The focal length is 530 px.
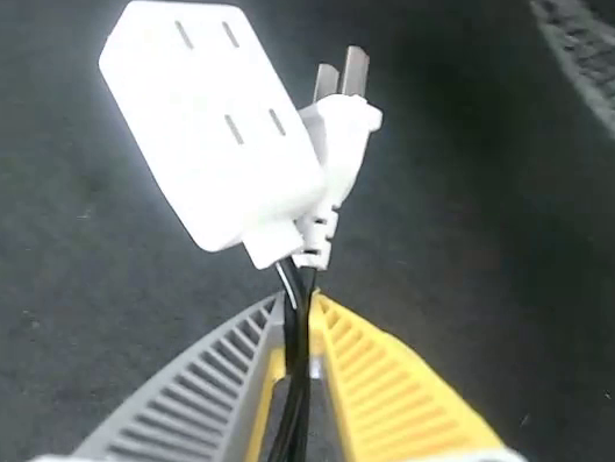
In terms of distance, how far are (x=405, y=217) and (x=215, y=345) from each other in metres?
0.111

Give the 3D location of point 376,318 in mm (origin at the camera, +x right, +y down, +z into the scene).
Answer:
(27, 35, 209)

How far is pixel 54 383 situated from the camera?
0.759ft

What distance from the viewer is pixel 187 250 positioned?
0.212 meters

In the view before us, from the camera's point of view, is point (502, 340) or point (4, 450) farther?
point (4, 450)

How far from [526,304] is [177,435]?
15.6cm

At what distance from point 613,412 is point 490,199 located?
0.098m

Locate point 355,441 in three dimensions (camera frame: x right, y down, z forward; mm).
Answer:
(8, 34, 85)

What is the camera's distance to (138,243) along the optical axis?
214 millimetres

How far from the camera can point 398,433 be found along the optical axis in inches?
3.35

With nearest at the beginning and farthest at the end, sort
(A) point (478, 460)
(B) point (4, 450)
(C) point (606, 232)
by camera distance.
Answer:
(A) point (478, 460), (C) point (606, 232), (B) point (4, 450)

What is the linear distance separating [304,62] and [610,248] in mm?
132

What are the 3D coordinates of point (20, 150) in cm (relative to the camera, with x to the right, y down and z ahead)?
(-11.4, -3.2, 21.2)

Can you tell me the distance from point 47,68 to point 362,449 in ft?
0.620

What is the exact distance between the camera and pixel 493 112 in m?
0.190

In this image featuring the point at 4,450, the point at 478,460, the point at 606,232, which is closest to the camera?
the point at 478,460

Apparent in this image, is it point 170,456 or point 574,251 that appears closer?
point 170,456

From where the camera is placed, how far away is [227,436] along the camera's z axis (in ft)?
0.277

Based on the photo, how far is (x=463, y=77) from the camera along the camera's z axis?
188 mm

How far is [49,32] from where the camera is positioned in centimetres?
20.2

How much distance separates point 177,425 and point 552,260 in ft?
0.522

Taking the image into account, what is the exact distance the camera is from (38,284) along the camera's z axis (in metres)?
0.223

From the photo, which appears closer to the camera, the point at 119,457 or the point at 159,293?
the point at 119,457
